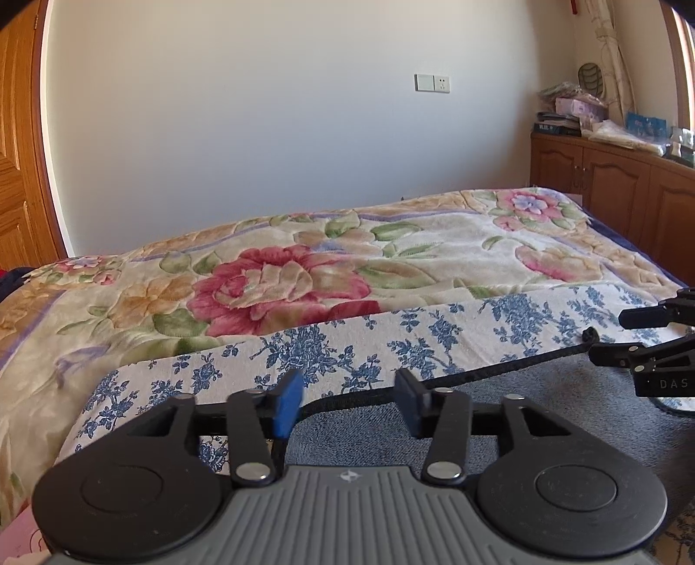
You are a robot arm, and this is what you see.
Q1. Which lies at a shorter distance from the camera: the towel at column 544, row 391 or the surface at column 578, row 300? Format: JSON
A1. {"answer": "towel at column 544, row 391"}

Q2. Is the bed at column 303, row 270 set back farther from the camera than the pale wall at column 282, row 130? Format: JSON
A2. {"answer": false}

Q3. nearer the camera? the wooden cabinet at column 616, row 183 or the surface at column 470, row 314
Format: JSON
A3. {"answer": "surface at column 470, row 314"}

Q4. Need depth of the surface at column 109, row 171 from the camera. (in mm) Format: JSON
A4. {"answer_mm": 1081}

